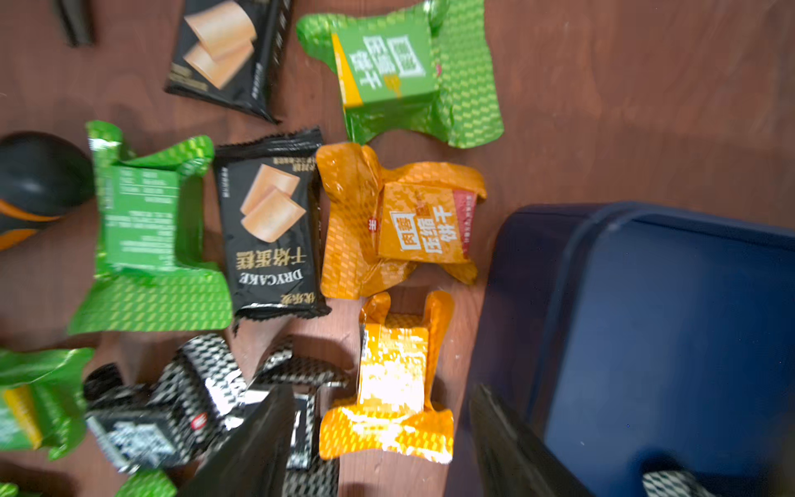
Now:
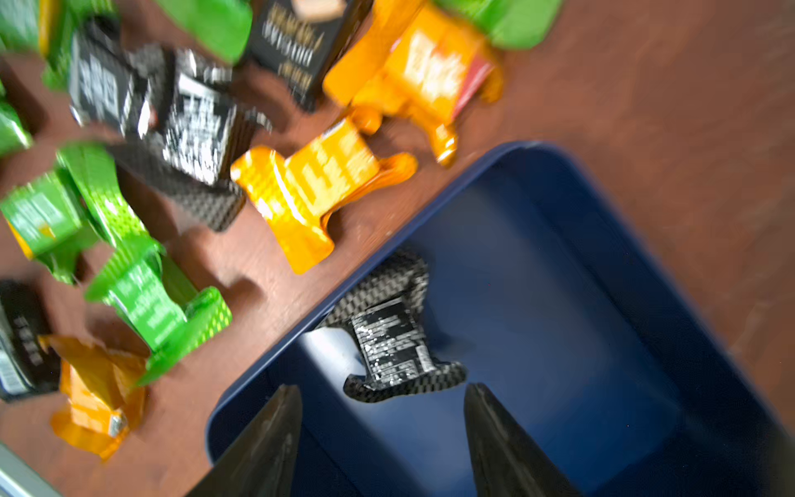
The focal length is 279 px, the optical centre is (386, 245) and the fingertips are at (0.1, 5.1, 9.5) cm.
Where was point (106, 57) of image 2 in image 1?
[134, 414]
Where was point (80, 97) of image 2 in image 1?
[125, 459]
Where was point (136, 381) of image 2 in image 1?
out of view
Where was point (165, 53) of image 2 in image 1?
[183, 365]
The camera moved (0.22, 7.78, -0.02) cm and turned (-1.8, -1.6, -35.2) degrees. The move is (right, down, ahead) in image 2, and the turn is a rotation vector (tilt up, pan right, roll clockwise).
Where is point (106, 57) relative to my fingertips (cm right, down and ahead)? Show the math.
In image 1: (134, 414)
Lens distortion: small, but non-square pixels can throw off triangulation
Depth: about 14.1 cm
Right of the camera: about -14.2 cm
Down from the camera: about -8.9 cm
From the fingertips = (right, down, depth) - fingertips = (-14.2, -8.9, 14.1) - (0.1, 5.1, 9.5) = (-14.3, -14.0, 4.6) cm
Is that point where the fingertips would close? no
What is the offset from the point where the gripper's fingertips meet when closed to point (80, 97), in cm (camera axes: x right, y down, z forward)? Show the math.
In image 1: (125, 459)
Lens distortion: small, but non-square pixels can throw off triangulation
Depth: about 15.0 cm
Right of the camera: about -16.6 cm
Down from the camera: about -7.5 cm
From the fingertips = (right, down, depth) - fingertips = (-16.6, -7.5, 15.0) - (0.1, 5.1, 9.5) = (-16.7, -12.6, 5.5) cm
Is that point where the fingertips would close? no
